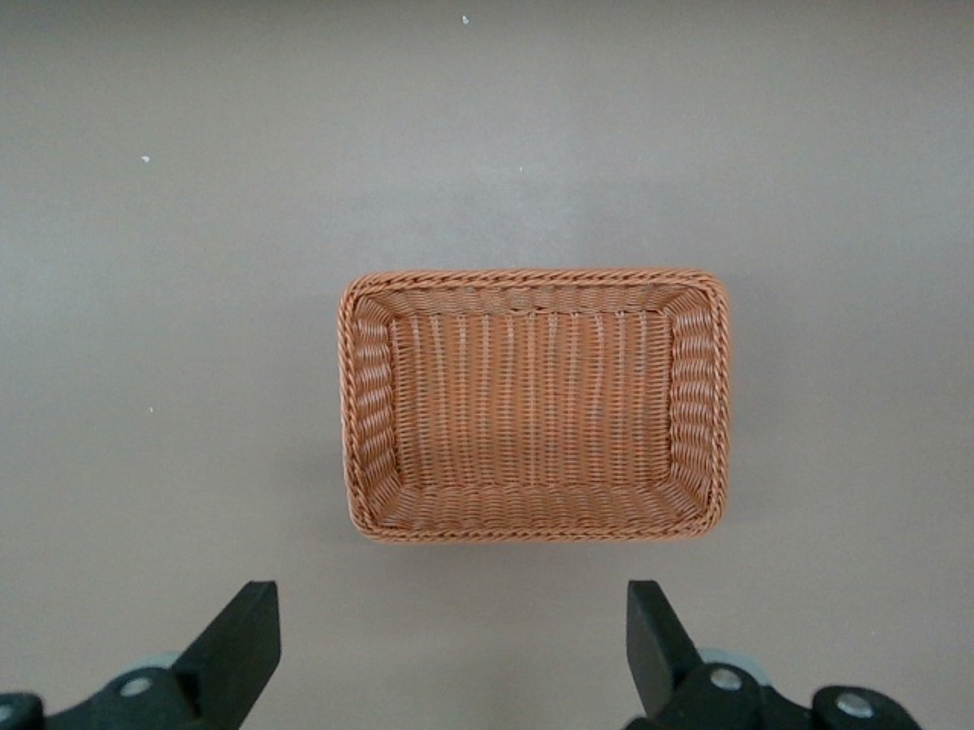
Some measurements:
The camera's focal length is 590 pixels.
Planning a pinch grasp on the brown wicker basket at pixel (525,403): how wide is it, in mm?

Roughly 241mm.

